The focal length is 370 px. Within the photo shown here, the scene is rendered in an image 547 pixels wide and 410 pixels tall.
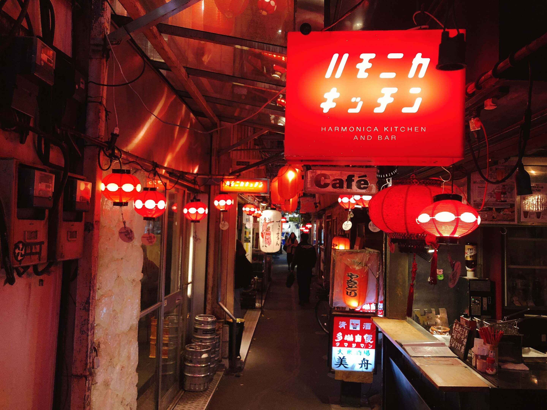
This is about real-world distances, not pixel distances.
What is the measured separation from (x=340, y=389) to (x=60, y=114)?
21.5ft

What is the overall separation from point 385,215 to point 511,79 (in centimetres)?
168

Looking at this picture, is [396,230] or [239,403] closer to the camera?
[396,230]

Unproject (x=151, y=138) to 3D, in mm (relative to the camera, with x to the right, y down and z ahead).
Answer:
(-1672, -915, 5105)

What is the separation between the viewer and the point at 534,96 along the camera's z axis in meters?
3.44

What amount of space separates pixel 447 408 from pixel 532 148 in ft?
10.7

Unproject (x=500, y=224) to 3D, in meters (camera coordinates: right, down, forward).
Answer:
(3.48, 0.29, 5.73)

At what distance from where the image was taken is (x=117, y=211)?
161 inches

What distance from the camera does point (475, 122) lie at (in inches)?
143

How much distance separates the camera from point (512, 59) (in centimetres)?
285

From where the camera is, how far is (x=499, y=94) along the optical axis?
3373mm

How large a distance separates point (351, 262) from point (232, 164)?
4249 mm

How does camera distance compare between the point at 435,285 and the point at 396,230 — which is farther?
the point at 435,285

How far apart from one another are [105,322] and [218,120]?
5.92 m

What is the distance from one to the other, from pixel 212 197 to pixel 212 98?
2569 millimetres

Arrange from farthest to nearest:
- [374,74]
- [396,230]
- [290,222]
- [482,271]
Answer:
1. [290,222]
2. [482,271]
3. [396,230]
4. [374,74]

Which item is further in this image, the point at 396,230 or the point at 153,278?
the point at 153,278

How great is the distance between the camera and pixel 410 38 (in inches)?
116

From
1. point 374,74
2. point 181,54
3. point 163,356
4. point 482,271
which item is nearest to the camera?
point 374,74

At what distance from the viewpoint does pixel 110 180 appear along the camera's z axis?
3568 millimetres

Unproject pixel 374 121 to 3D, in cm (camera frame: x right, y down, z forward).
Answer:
(78, -64, 288)

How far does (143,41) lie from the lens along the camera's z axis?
15.7 ft

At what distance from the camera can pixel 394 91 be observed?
2.90 metres
